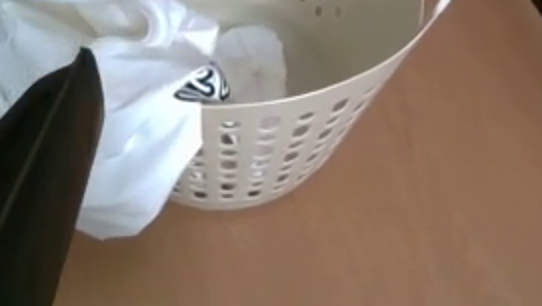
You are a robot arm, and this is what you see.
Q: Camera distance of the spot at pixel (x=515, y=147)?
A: 90.9 centimetres, roughly.
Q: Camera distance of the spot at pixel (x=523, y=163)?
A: 89.8 centimetres, roughly.
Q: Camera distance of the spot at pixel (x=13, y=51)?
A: 53.2 centimetres, roughly.
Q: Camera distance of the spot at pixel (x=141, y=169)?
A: 53.0 centimetres, roughly.
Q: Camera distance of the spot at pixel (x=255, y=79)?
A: 90.5 centimetres, roughly.
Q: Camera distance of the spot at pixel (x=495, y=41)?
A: 99.3 centimetres, roughly.
